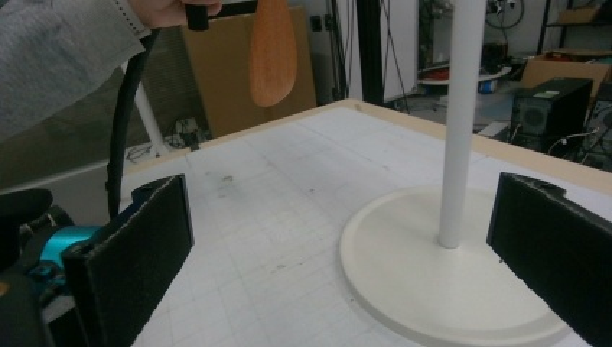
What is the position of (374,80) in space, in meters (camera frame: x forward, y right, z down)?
(1.614, 0.355, -0.476)

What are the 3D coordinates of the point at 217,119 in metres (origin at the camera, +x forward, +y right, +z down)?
(2.181, -0.613, -0.372)

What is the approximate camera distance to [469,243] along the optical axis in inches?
11.50

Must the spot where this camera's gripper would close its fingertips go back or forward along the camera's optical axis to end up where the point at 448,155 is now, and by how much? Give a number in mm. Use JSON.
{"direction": "forward", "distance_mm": 141}

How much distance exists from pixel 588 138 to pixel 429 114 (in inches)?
52.50

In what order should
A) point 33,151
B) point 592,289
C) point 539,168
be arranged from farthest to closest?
point 33,151
point 539,168
point 592,289

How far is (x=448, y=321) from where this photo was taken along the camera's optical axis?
228mm

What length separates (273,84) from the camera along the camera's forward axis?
12.06 inches

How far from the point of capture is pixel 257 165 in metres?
0.549

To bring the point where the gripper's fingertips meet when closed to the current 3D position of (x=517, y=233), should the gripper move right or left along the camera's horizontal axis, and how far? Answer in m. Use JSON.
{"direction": "right", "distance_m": 0.046}

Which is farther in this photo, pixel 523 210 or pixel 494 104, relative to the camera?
pixel 494 104

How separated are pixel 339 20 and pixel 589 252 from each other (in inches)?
69.82

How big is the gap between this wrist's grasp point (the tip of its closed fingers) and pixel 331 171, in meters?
0.376

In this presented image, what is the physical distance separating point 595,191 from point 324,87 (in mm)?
2559

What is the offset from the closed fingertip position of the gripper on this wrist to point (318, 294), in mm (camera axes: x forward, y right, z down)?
(171, 3, 103)

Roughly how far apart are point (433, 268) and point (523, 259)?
8.38 inches

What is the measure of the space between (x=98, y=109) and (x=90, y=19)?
2957 millimetres

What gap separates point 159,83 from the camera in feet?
9.270

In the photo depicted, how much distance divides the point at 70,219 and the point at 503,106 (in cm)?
324.0

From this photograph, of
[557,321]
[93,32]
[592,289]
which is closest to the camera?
[592,289]

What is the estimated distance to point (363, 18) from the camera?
4.895 ft

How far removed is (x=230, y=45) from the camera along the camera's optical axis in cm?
202.9

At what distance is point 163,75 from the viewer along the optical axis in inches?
111.13

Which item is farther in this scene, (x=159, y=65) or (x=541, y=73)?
(x=159, y=65)

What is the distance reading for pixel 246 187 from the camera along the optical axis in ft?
1.598

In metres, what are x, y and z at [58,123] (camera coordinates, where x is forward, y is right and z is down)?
(2.674, -2.122, -0.423)
